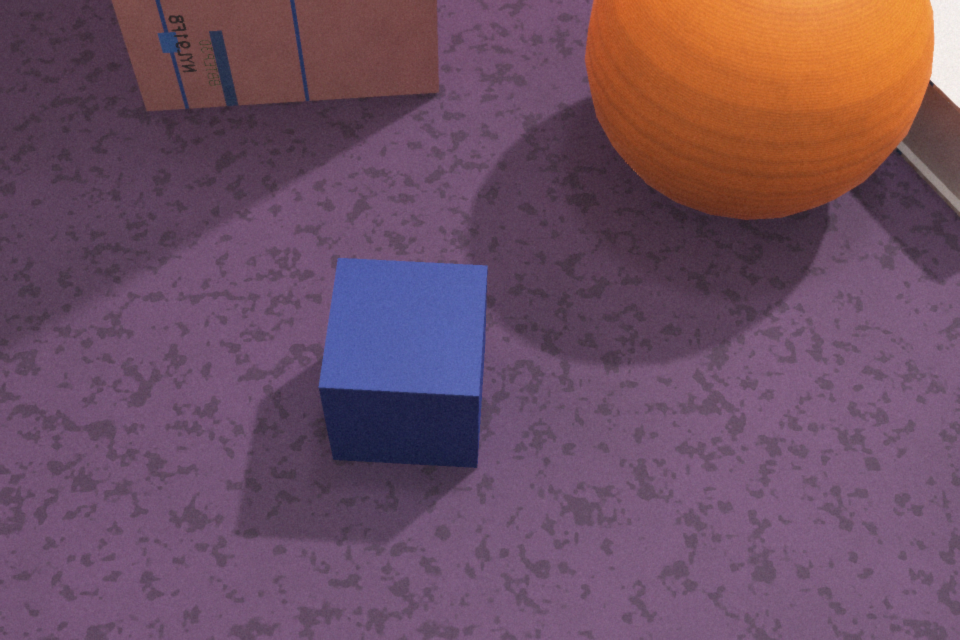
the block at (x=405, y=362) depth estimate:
19.5 cm
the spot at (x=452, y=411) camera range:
19.6 cm
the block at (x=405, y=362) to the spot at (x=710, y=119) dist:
6.7 cm
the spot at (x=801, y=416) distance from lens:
21.9 cm
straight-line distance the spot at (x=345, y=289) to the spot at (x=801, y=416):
8.6 cm
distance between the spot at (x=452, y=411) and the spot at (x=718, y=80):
7.1 cm
